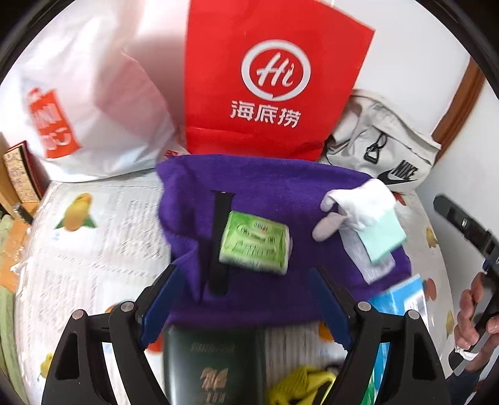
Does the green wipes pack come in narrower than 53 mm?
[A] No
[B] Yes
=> A
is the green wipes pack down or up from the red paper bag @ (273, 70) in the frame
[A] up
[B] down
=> B
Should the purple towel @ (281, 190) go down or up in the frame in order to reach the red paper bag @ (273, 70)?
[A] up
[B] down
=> A
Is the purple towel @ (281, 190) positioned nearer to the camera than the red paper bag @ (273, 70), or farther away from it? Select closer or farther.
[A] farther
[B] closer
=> A
